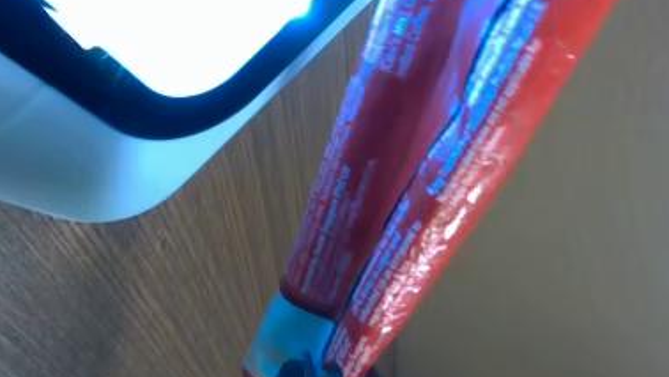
What distance separates point [443, 238] from the camera? No need to be exact. -> 3in
I'm checking: point [101, 52] further than 1in from the camera? Answer yes or no. -> yes
From the camera's viewpoint, is point [613, 199] closer in than point [344, 356]? Answer yes or no. -> no
